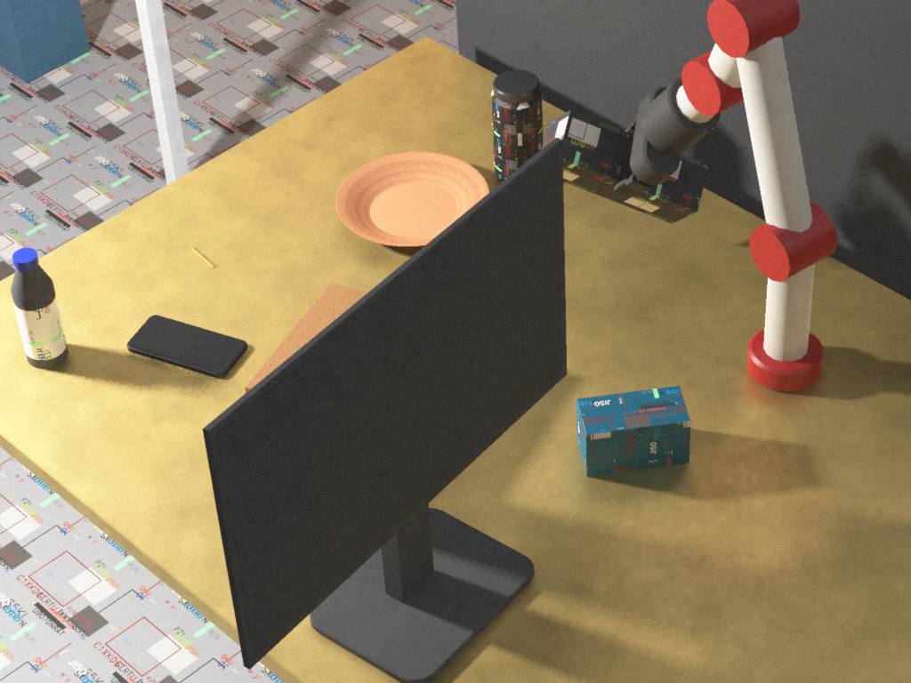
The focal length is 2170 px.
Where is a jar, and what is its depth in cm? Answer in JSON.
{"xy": [516, 120], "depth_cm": 288.9}
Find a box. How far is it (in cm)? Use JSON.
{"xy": [609, 165], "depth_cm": 272.6}
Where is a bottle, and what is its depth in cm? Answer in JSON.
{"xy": [37, 311], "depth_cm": 266.8}
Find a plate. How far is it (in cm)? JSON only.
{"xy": [408, 196], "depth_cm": 295.2}
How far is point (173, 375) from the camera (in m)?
2.71
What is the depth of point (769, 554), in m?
2.44
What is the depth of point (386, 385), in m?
2.17
